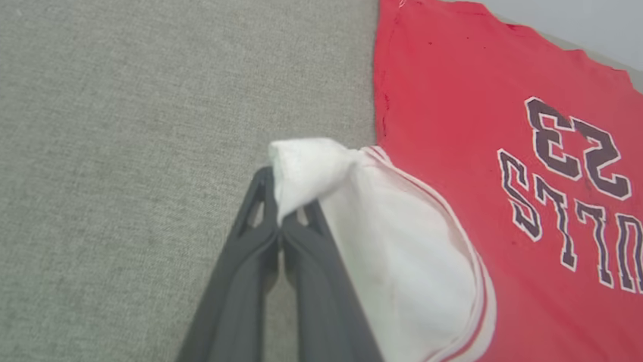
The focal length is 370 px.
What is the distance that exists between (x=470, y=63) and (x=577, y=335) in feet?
0.76

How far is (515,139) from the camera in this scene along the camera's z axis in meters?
0.30

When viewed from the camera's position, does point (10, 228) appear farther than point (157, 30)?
No

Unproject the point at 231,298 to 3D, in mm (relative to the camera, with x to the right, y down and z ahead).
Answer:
(-16, 21, 66)

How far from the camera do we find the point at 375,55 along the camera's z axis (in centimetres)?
30.0

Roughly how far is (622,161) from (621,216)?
0.238 ft

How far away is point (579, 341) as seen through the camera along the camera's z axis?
0.728 ft

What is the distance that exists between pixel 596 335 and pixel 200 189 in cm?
24.5

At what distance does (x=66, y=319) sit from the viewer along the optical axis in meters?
0.16

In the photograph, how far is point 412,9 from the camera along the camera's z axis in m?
0.37

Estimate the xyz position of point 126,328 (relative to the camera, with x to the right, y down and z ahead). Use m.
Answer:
(-0.087, 0.066, 0.163)

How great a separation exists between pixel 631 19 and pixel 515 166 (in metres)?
0.63

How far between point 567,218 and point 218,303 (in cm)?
28.1

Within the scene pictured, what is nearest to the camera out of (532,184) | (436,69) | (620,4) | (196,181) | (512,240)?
(196,181)

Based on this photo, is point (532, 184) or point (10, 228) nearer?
point (10, 228)

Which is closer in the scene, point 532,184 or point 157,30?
point 157,30

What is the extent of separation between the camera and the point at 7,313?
151 millimetres

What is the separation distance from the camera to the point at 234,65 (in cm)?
24.7

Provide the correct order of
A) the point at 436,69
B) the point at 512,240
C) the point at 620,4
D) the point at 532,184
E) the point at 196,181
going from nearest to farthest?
1. the point at 196,181
2. the point at 512,240
3. the point at 532,184
4. the point at 436,69
5. the point at 620,4

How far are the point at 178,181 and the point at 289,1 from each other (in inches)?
7.94

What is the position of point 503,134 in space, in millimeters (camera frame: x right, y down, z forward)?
(144, -37, 299)

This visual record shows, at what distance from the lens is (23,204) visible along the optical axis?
0.17 m

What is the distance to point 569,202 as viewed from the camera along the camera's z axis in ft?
0.93
